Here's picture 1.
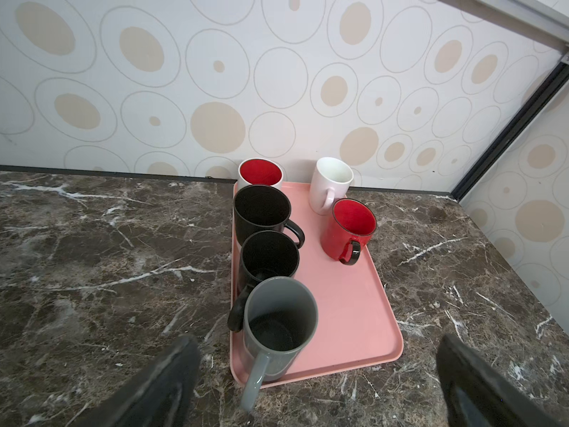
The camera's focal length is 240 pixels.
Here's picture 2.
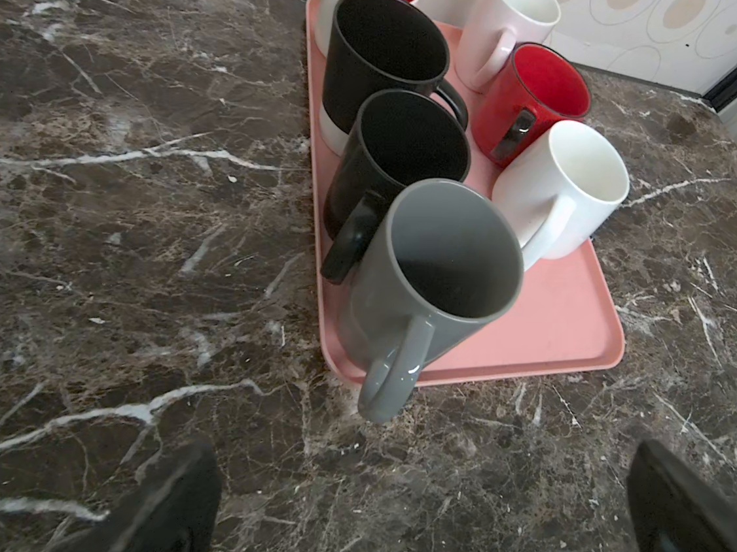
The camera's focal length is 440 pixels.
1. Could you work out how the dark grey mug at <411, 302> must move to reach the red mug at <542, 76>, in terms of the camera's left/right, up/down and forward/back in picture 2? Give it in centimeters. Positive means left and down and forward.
-12.5, -17.0, 22.8
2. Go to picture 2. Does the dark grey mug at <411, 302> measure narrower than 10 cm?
yep
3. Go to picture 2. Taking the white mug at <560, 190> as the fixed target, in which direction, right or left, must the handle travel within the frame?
right
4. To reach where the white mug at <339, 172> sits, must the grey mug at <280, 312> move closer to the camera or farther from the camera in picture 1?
farther
